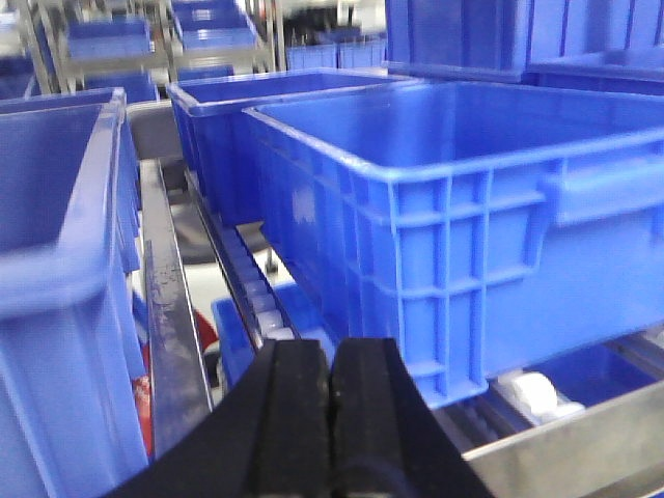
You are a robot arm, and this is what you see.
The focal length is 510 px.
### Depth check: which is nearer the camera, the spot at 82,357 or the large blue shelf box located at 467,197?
The spot at 82,357 is closer.

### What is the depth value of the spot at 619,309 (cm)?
Depth: 37.1cm.

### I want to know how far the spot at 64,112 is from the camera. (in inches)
That's 21.1in.

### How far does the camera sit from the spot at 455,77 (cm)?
85.3cm, roughly.

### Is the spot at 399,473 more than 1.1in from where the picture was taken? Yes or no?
Yes

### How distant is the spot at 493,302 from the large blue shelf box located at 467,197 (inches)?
About 3.1in apart.

